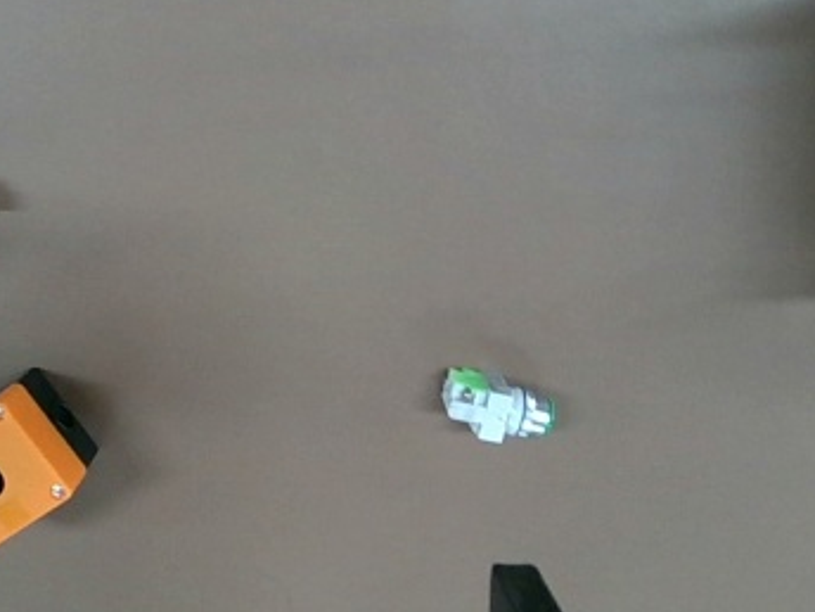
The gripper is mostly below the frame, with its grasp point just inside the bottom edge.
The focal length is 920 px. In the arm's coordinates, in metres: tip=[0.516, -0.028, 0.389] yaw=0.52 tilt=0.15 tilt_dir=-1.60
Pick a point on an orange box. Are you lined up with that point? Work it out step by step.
Orange box: pixel (8, 463)
Where the gripper would land: (315, 205)
Gap right in the picture ≈ -0.176 m
Gap up in the picture ≈ -0.139 m
Picture right, in the arm's axes = (cos(yaw), sin(yaw)) = (cos(0.52), sin(0.52)) = (0.868, 0.497)
Picture up, in the arm's axes = (-sin(yaw), cos(yaw)) = (-0.497, 0.868)
Move = gap right × picture right + gap up × picture up = -0.176 × (0.868, 0.497) + (-0.139) × (-0.497, 0.868) = (-0.084, -0.208) m
New position = tip + move = (0.516, -0.028) + (-0.084, -0.208) = (0.432, -0.236) m
Distance to move = √((-0.084)² + (-0.208)²) = 0.224 m
Lined up (within 0.02 m)? 0.224 ≥ 0.02, so no
